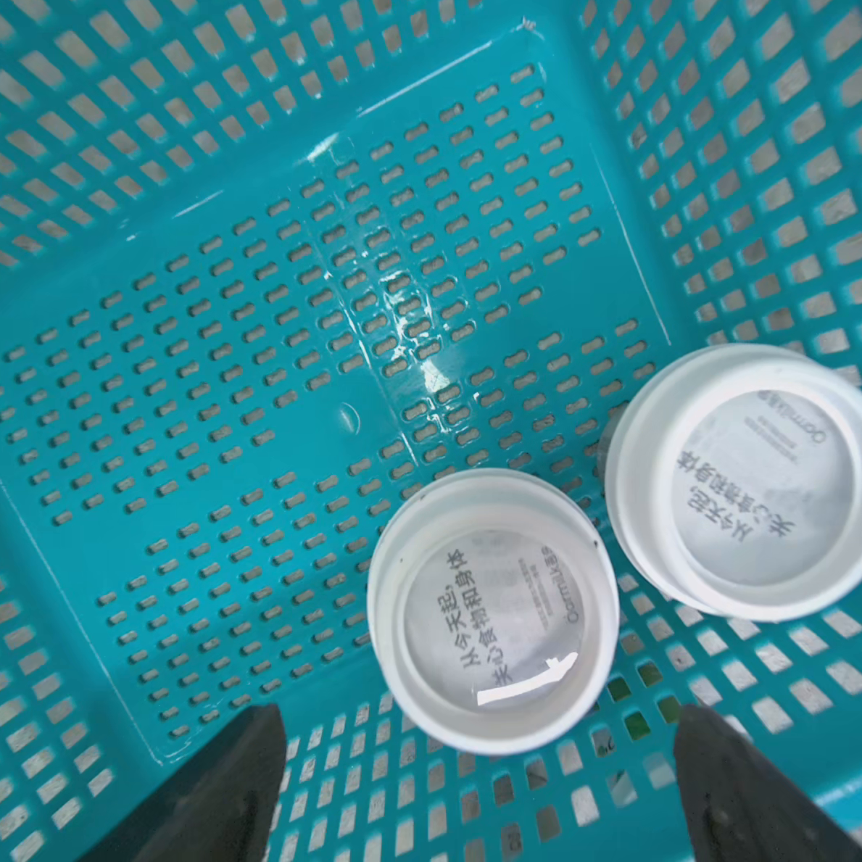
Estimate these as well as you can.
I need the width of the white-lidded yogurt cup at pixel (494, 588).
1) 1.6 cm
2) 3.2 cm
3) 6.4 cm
3
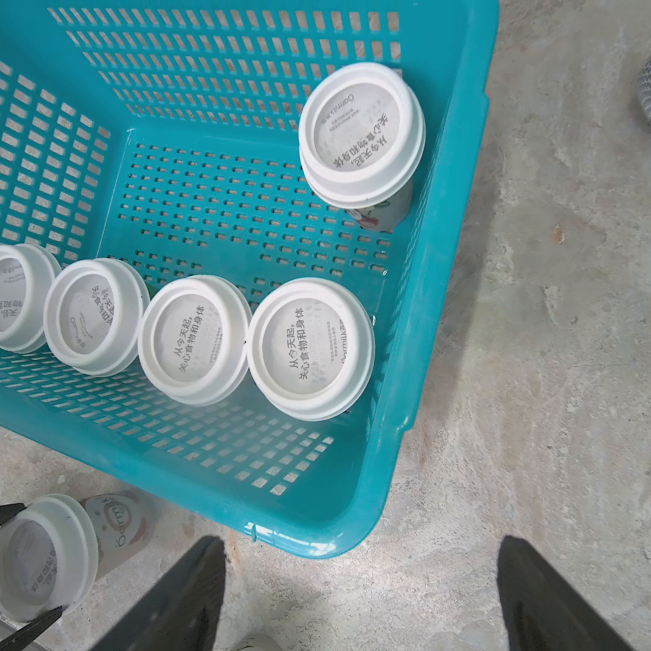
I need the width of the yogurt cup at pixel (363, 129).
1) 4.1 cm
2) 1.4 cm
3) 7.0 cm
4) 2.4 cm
3
